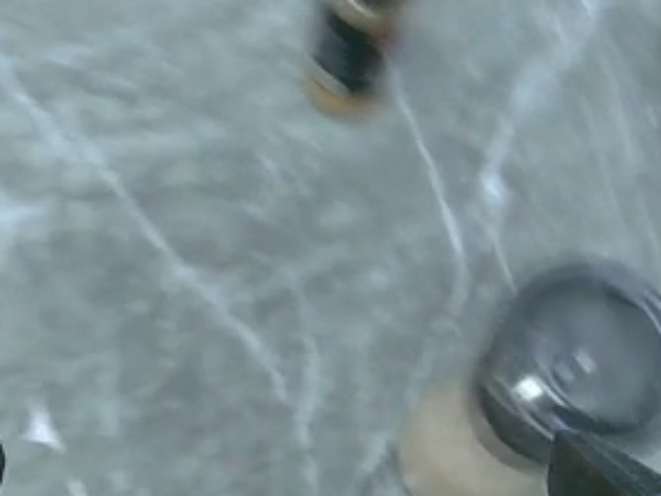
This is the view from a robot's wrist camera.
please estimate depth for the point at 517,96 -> 0.490 m
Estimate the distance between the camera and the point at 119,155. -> 0.434 m
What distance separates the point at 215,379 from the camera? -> 0.396 m
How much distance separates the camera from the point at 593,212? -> 0.469 m
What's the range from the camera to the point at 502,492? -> 0.344 m
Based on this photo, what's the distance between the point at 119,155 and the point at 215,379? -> 0.113 m
